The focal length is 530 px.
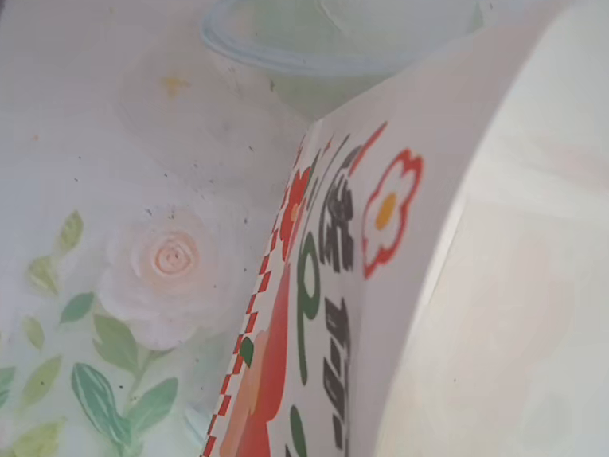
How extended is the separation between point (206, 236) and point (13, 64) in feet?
0.68

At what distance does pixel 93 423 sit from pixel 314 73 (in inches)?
11.71

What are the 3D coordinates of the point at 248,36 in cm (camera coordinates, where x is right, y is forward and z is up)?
(-4.5, 45.2, 15.2)

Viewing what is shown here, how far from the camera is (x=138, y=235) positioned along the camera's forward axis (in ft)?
1.39

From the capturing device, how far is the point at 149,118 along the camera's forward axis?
0.44 m

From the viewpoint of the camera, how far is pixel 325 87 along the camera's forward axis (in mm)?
441

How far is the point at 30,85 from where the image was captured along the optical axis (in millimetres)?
449

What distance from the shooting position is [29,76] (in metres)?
0.45

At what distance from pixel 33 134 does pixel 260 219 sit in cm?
19.0

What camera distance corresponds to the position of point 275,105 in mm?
440

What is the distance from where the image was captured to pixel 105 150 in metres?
0.44

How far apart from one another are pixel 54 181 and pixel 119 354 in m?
0.14

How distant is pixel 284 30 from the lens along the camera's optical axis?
0.45m

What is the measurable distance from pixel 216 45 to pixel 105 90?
0.311 ft

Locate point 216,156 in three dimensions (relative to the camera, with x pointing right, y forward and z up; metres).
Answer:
(-0.068, 0.434, 0.055)

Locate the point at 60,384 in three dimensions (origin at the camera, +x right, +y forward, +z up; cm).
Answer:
(-17.3, 40.7, -10.3)

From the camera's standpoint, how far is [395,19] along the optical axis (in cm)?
45.1
